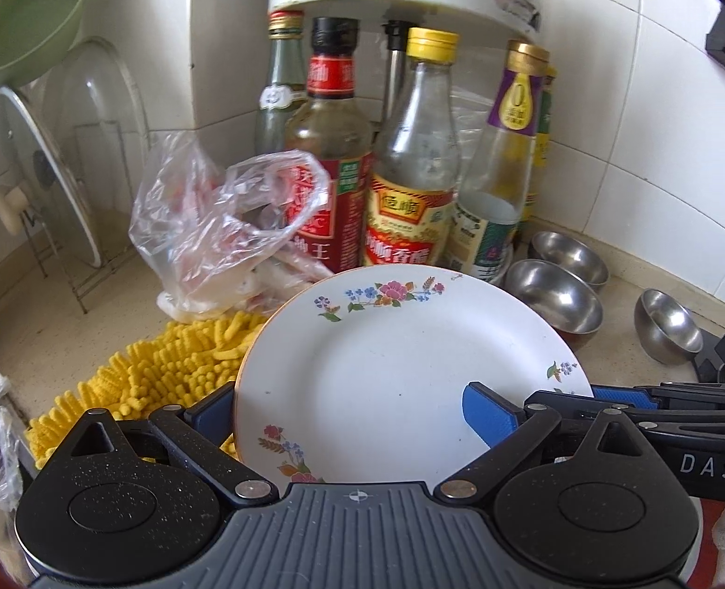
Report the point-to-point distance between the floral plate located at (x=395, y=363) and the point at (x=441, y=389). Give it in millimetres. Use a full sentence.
The floral plate located at (x=395, y=363) and the point at (x=441, y=389) are 26 mm apart.

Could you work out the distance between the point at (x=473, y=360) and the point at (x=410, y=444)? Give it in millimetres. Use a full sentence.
The vector from the point at (x=473, y=360) to the point at (x=410, y=444) has a length of 57 mm.

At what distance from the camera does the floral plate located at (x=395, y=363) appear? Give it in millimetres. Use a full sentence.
The floral plate located at (x=395, y=363) has a depth from the camera of 170 mm.

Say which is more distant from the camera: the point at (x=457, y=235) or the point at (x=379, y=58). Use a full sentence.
Comparing the point at (x=379, y=58) and the point at (x=457, y=235), the more distant object is the point at (x=379, y=58).

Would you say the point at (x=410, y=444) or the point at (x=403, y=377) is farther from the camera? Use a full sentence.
Given the point at (x=410, y=444) and the point at (x=403, y=377), the farther one from the lens is the point at (x=403, y=377).

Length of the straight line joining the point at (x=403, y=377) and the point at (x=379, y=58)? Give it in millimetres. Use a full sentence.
Measured point to point, the point at (x=403, y=377) and the point at (x=379, y=58) are 473 mm apart.

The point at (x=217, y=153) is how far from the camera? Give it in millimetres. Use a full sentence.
Along the camera's viewing axis, the point at (x=217, y=153) is 335 mm out.

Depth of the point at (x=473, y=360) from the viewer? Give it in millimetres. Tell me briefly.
The depth of the point at (x=473, y=360) is 175 mm.

